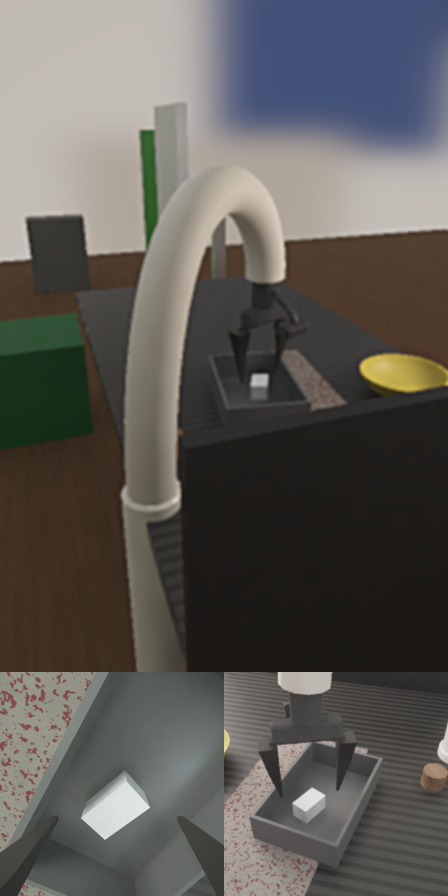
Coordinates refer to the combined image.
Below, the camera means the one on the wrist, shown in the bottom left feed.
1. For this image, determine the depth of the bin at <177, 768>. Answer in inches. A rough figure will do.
Roughly 6 in
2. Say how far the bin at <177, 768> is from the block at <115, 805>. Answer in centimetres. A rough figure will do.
Roughly 8 cm
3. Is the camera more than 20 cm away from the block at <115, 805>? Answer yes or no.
No
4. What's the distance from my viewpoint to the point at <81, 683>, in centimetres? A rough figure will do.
Roughly 14 cm
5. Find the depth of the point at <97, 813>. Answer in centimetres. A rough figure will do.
Roughly 15 cm
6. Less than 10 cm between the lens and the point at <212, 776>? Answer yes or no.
No
